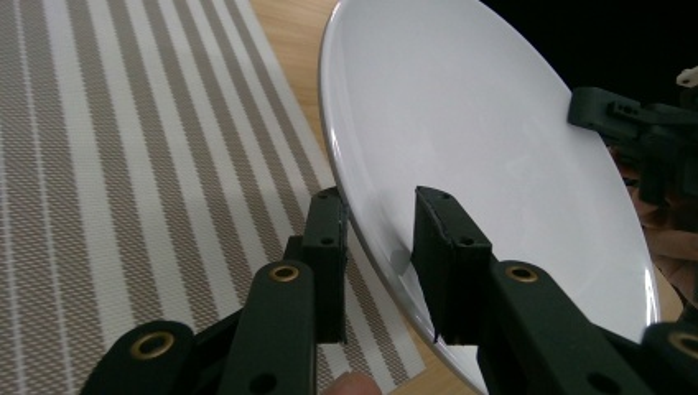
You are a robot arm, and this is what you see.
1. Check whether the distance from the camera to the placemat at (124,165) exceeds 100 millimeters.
Yes.
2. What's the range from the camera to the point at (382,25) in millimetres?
167
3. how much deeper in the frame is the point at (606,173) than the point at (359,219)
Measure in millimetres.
119
